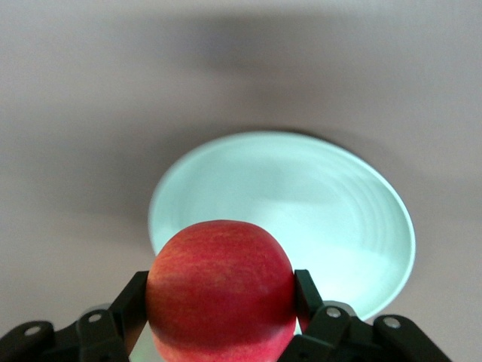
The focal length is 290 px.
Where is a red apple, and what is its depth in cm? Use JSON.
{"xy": [220, 290], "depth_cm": 12.6}
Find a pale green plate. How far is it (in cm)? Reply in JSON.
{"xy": [324, 196], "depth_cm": 23.7}
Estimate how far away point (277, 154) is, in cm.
22.5
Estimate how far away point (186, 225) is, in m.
0.273
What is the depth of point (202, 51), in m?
0.208
